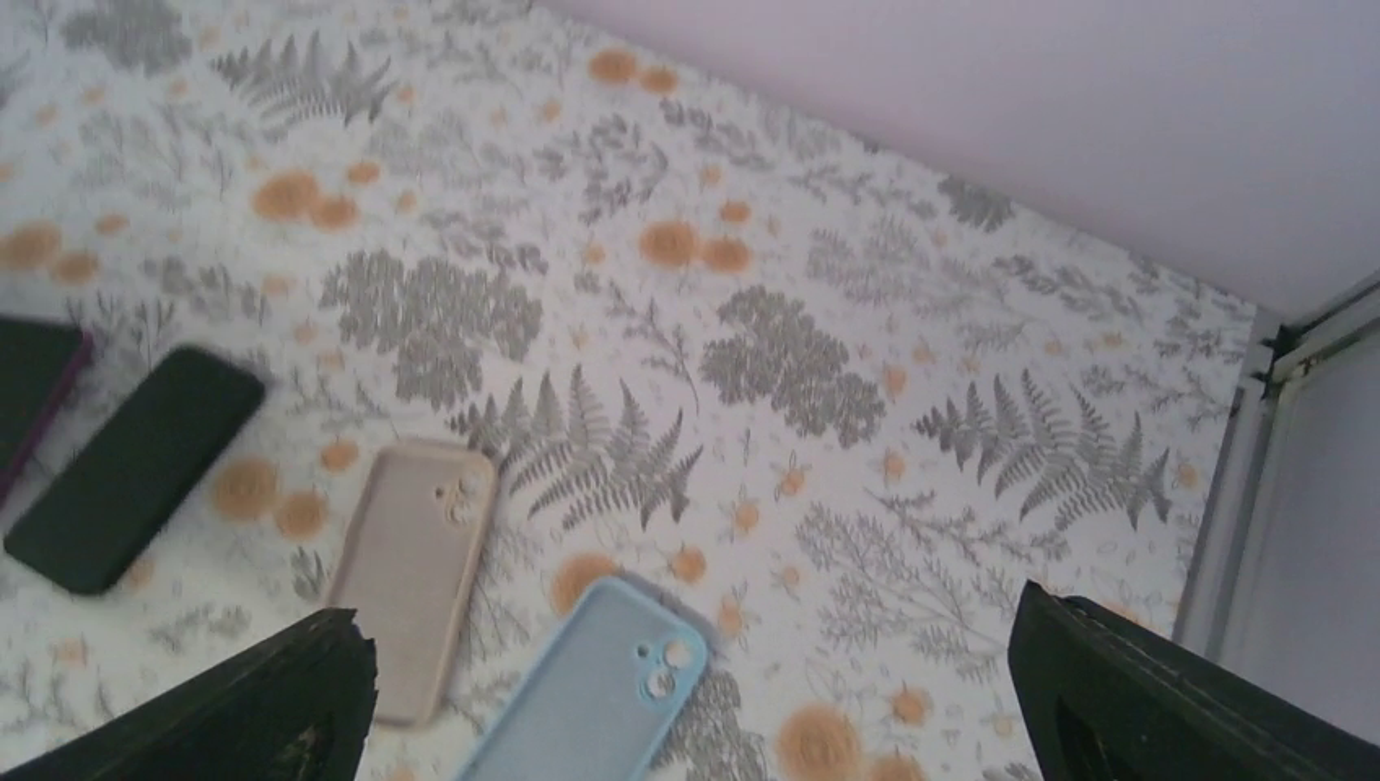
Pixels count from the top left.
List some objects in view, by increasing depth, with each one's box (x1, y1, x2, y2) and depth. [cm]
- light blue phone case: [457, 578, 708, 781]; 36.2 cm
- beige phone case: [325, 439, 498, 727]; 39.1 cm
- black phone case: [3, 347, 265, 596]; 39.5 cm
- dark purple phone case: [0, 330, 93, 504]; 40.4 cm
- black phone case: [0, 317, 91, 501]; 42.6 cm

